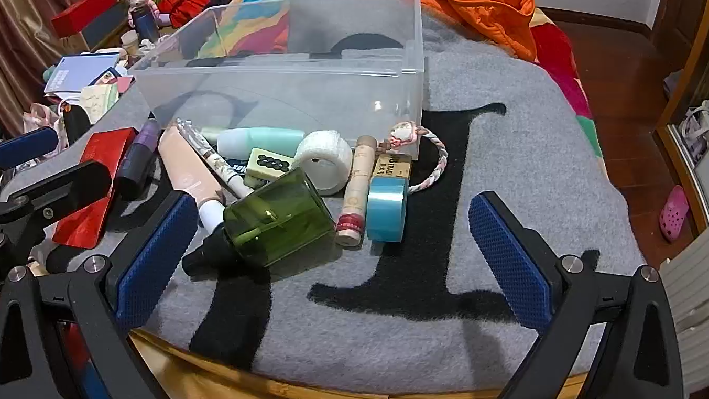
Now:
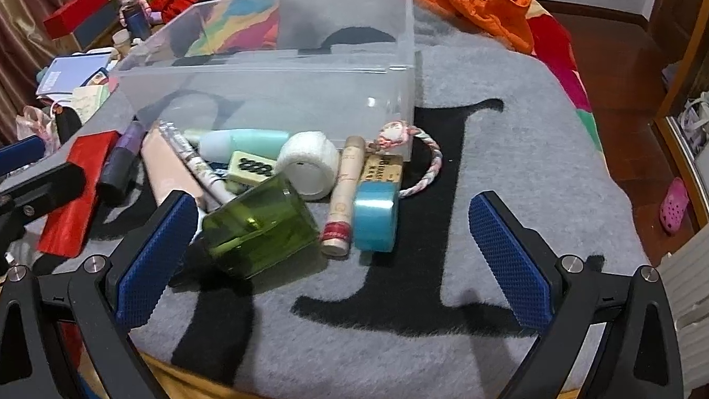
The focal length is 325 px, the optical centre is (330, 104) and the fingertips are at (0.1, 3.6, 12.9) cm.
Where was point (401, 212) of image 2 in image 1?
[410, 206]
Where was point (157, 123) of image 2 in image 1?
[174, 121]
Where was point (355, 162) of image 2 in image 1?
[367, 160]
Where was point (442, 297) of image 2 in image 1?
[447, 285]
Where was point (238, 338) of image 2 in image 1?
[256, 323]
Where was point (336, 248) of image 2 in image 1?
[350, 238]
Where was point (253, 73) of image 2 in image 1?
[266, 75]
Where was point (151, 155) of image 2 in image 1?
[168, 152]
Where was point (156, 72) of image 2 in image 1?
[171, 72]
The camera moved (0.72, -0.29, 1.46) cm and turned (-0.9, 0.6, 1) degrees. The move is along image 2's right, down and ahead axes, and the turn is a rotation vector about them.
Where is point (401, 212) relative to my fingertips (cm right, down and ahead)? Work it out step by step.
Same point in image 1: (410, 206)
Lens distortion: small
Without the rotation = (410, 206) rotated by (0.9, -0.6, -1) degrees = (408, 199)
Disparity in y = 199 - 212 = -13 px
Pixels from centre = 199 - 104 = 95 px
Depth = (focal length * move down - pixels from centre * move ahead) / disparity = (325 * (-0.29) - 95 * 1.46) / (-13) = (-94.25 - 138.7) / (-13) = -232.95 / (-13) = 17.9 cm
Right of the camera: about 4.1 cm
Down from the camera: about 6.3 cm
Offset = (right, down, depth) - fingertips = (4.1, 6.3, 17.9) - (0.1, 3.6, 12.9) = (4.0, 2.7, 5.0) cm
If I closed now, would that point be between the fingertips? no
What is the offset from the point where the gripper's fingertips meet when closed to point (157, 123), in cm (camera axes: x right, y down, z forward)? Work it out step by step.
Same point in image 1: (174, 121)
Lens distortion: too large to triangulate
Depth: about 25.8 cm
Right of the camera: about -15.4 cm
Down from the camera: about 1.7 cm
Offset = (right, down, depth) - fingertips = (-15.4, 1.7, 25.8) - (0.1, 3.6, 12.9) = (-15.5, -1.9, 12.9) cm
If I closed now, would that point be between the fingertips? no
